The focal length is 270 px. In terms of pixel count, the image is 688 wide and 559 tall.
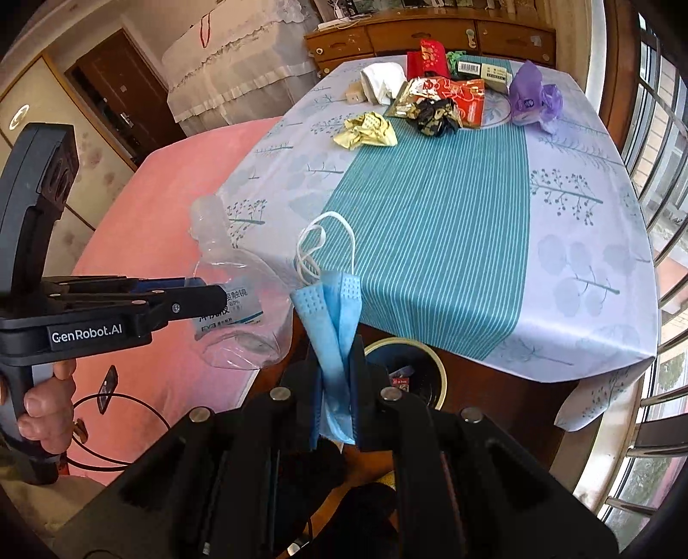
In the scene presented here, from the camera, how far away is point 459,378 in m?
0.696

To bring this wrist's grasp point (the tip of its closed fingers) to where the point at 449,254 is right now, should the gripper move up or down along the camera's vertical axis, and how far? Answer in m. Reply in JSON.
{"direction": "up", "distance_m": 0.051}

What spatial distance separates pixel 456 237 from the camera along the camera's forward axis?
0.232 m

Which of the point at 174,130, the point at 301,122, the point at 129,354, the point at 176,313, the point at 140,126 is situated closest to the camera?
the point at 176,313

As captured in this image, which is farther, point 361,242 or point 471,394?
point 471,394

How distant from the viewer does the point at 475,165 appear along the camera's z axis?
0.265 meters

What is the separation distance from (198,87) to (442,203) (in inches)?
80.81

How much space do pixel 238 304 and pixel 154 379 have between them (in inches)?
21.42

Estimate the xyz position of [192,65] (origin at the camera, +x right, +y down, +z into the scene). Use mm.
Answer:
(-1075, -1529, 1304)

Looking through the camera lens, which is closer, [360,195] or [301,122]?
[360,195]

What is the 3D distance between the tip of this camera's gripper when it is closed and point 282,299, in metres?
0.063

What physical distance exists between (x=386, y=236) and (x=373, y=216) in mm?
31

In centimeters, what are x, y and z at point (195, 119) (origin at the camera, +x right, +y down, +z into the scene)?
(-114.7, -122.9, 167.4)

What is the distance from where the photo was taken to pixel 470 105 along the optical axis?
0.985 feet

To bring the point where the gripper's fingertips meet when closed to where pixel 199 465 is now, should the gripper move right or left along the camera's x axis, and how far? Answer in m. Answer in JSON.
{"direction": "left", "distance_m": 0.036}

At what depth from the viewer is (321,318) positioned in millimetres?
100

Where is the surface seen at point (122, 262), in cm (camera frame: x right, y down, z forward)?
(-81.9, -3.2, 76.7)

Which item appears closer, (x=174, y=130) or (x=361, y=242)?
(x=361, y=242)

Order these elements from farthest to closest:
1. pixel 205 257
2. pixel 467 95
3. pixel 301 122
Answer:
pixel 301 122
pixel 467 95
pixel 205 257

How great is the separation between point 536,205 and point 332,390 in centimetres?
26.7

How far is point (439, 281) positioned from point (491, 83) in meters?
0.374

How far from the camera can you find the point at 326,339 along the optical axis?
0.324 feet

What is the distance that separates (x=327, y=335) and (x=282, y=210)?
0.859 ft

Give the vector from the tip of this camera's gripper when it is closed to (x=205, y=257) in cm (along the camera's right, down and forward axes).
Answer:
(-9.6, -4.6, 4.5)

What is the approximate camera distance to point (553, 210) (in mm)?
203

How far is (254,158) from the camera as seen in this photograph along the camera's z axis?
438 millimetres

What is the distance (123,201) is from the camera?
1.194m
